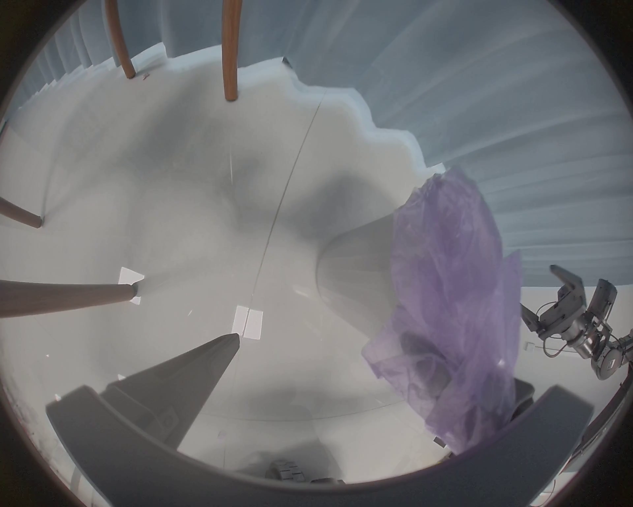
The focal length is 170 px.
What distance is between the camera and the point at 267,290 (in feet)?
0.950

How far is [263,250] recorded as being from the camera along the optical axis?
0.951 feet

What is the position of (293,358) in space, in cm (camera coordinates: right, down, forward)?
(-4.5, 20.2, 30.2)

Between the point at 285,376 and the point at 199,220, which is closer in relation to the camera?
the point at 199,220

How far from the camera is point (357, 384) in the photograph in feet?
1.176

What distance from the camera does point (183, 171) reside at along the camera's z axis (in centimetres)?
23.0

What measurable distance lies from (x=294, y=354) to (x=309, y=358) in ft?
0.118

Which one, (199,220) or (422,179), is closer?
(199,220)

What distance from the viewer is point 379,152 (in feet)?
1.328

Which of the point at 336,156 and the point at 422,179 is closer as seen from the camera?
the point at 336,156

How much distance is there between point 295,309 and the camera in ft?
1.012

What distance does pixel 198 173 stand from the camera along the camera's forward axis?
0.242 meters

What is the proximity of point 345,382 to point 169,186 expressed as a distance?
539mm

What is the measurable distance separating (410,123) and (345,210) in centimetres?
33.0

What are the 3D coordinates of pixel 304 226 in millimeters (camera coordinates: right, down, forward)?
(-24, -54, 321)

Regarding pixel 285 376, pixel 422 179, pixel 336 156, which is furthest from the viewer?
pixel 422 179

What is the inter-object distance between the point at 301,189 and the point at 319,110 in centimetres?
22.9

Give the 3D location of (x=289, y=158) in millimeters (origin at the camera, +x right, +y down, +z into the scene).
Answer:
(-54, -192, 311)

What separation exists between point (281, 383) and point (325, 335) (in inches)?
5.36

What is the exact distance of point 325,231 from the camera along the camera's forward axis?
338mm

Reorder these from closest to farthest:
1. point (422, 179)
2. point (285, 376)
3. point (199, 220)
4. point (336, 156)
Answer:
point (199, 220)
point (285, 376)
point (336, 156)
point (422, 179)

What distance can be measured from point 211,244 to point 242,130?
0.748 ft

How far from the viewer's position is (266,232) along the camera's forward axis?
0.293 meters
